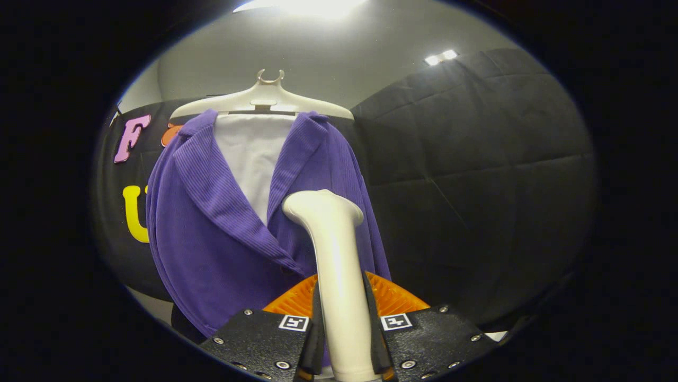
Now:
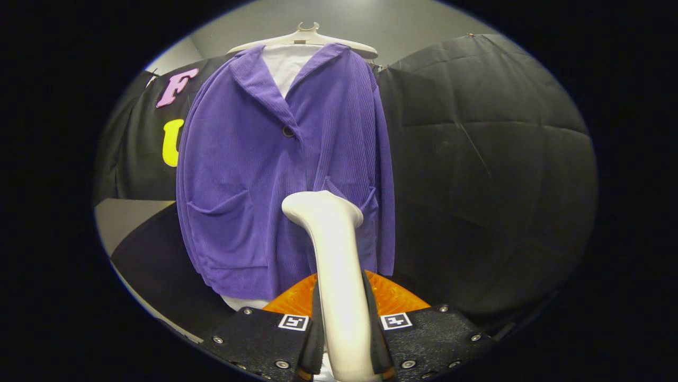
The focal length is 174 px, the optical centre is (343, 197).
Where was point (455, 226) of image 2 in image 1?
[440, 272]
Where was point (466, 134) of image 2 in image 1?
[439, 188]
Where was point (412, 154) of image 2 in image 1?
[383, 211]
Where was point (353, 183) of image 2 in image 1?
hidden
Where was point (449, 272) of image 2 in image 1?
hidden
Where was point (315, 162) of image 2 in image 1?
hidden
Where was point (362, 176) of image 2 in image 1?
hidden
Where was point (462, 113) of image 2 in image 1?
[432, 166]
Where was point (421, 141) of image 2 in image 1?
[391, 198]
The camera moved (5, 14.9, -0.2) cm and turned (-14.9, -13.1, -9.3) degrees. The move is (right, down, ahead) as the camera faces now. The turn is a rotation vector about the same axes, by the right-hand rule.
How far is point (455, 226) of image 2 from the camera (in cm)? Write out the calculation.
Same point in image 1: (440, 272)
Lens distortion: too large to triangulate
Depth by eye ≈ 54.6 cm
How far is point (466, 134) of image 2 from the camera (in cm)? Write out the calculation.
Same point in image 1: (439, 188)
Lens distortion: too large to triangulate
Depth by eye ≈ 45.6 cm
